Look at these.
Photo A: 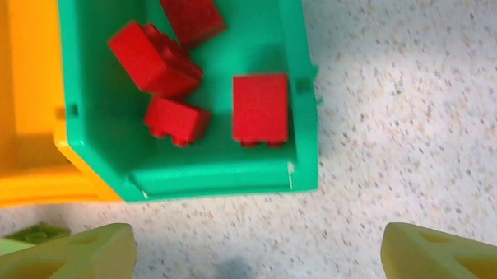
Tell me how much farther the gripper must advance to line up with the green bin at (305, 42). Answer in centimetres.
about 7.3 centimeters
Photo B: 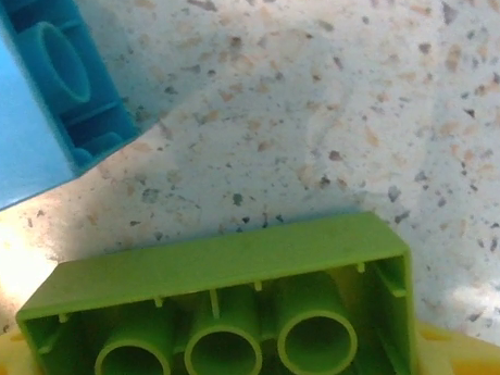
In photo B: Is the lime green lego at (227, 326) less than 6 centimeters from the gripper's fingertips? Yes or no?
yes
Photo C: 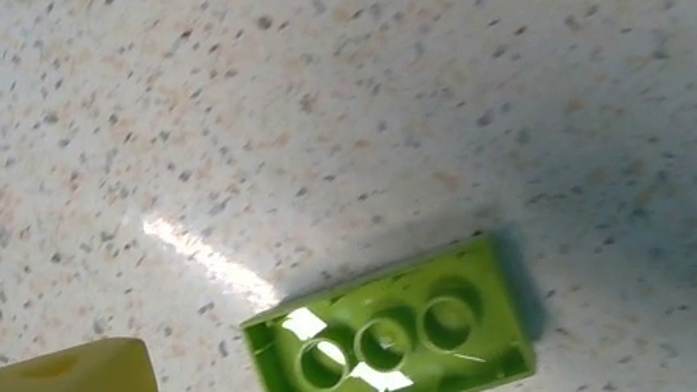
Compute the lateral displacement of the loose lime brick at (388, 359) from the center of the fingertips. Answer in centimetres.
1.3 centimeters to the left
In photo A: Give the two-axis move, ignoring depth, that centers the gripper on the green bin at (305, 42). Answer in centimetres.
2.1 centimeters to the right, 4.0 centimeters up
